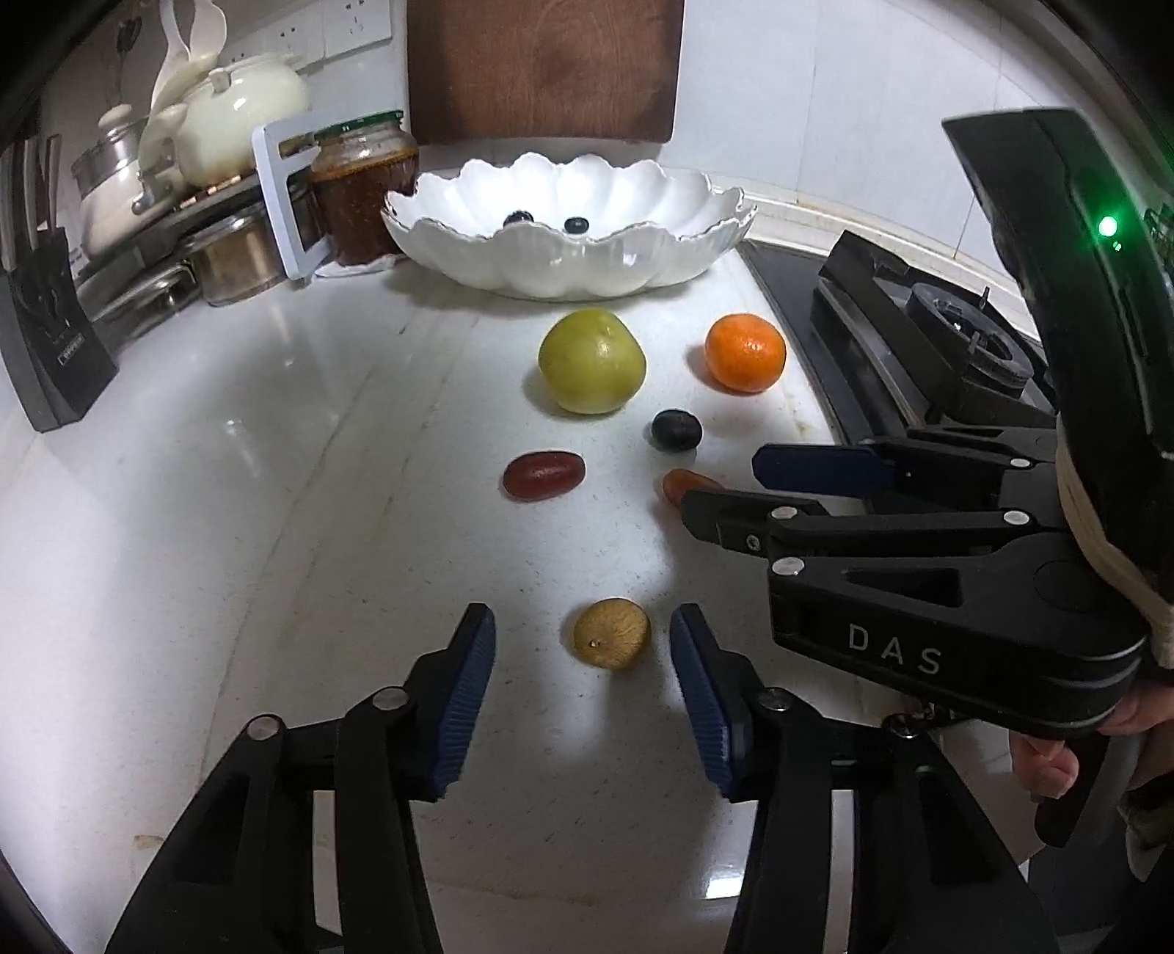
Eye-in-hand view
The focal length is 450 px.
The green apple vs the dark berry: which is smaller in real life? dark berry
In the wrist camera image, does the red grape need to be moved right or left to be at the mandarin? right
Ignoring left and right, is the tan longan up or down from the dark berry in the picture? down
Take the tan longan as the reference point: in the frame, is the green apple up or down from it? up
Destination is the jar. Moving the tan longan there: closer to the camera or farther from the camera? farther
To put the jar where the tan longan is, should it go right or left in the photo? right
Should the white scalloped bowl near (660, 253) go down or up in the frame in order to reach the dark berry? down
